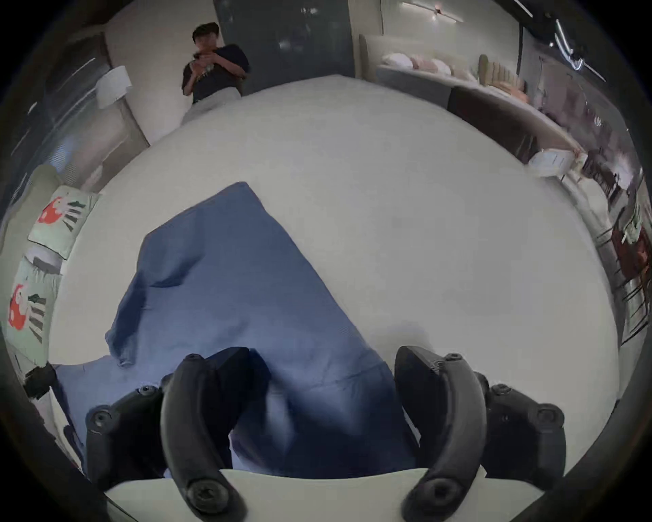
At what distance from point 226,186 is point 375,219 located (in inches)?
7.12

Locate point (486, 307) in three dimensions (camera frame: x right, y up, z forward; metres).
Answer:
(0.116, -0.033, 0.106)

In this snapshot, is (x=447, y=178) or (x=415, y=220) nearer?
(x=415, y=220)

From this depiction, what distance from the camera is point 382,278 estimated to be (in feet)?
0.41

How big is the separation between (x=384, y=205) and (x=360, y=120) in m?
0.22

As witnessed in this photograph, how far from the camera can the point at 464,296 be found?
11.2 centimetres

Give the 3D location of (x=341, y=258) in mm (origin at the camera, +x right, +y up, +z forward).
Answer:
(11, 3, 137)

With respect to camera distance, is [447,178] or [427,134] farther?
[427,134]

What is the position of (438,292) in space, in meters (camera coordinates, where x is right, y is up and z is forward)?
(0.076, -0.021, 0.117)

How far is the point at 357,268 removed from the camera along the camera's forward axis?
0.13 metres

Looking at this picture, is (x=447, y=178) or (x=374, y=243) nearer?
(x=374, y=243)

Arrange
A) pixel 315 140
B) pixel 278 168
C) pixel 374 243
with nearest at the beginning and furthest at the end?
pixel 374 243 < pixel 278 168 < pixel 315 140

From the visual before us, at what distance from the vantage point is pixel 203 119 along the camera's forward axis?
21.57 inches

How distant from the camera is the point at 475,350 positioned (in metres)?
0.10

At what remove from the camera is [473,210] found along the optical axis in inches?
5.87

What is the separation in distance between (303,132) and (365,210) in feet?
0.67

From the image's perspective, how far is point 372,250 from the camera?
0.452ft

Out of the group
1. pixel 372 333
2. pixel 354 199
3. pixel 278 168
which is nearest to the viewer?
pixel 372 333

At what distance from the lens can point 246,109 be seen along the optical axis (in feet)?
1.44

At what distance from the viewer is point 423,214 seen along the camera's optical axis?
0.496 feet

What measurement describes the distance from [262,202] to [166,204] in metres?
0.18

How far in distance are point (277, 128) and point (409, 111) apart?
270 mm

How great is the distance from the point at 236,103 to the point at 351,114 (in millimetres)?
653
